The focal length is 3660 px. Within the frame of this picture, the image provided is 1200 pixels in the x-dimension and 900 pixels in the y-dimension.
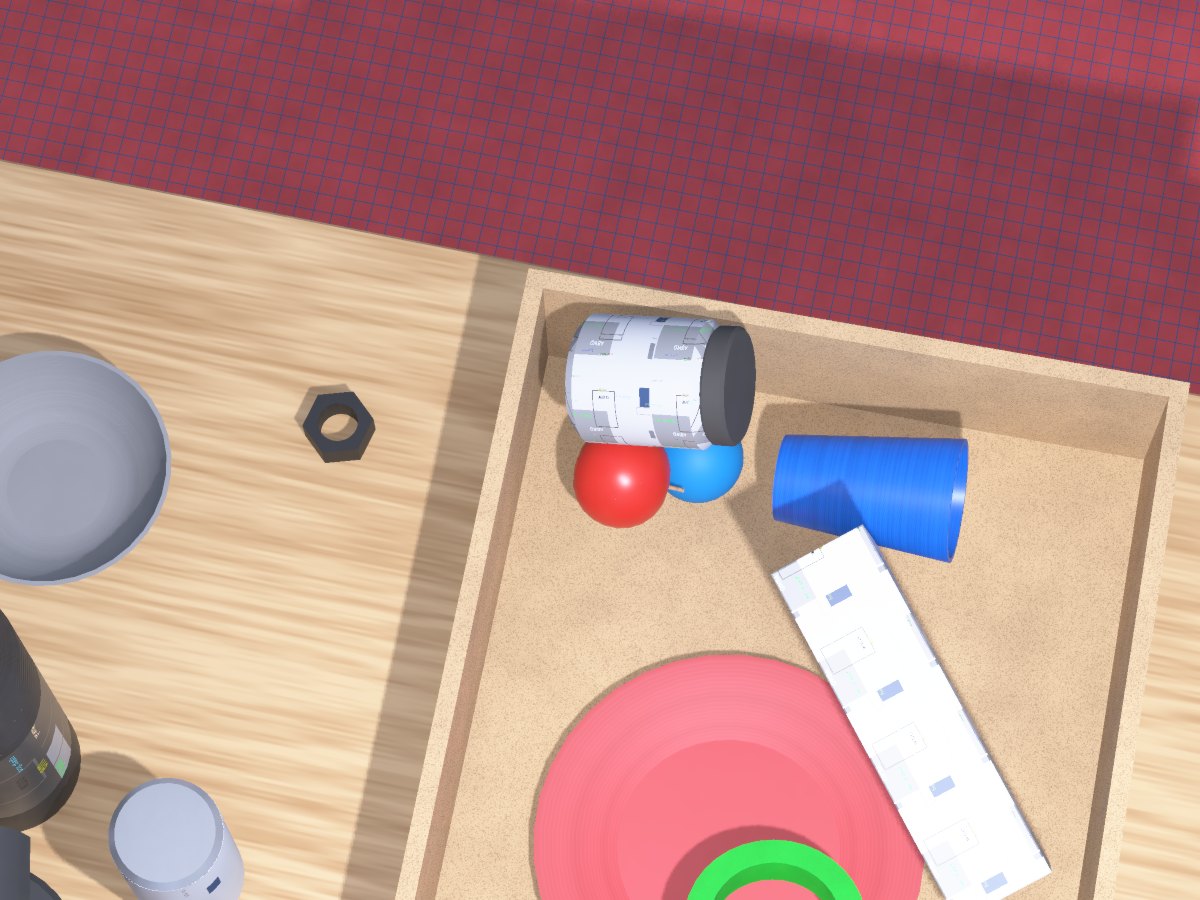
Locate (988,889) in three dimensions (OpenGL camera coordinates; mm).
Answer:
(214, -243, -2019)

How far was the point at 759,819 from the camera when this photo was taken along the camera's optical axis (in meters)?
2.205

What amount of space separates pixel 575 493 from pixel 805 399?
17.3cm

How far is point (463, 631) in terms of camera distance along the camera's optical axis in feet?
6.980

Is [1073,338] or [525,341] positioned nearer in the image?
[525,341]

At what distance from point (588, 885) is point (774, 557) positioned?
0.237 meters

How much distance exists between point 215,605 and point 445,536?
14.8 centimetres

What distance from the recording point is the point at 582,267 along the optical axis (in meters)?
3.193

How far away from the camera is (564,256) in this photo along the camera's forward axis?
319.7 centimetres

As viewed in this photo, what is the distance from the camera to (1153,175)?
3.214 meters

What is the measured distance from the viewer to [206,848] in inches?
82.14

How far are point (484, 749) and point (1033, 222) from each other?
114.0 cm

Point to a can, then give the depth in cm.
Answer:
(174, 844), 208.7 cm

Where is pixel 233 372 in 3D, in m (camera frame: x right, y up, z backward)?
(-0.231, 0.049, -2.309)

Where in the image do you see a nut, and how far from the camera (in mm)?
[332,408], 2286 mm

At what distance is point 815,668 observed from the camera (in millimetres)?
2239

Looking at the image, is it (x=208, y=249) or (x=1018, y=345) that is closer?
(x=208, y=249)

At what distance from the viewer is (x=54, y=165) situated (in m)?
3.231

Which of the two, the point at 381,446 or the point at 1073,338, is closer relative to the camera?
the point at 381,446
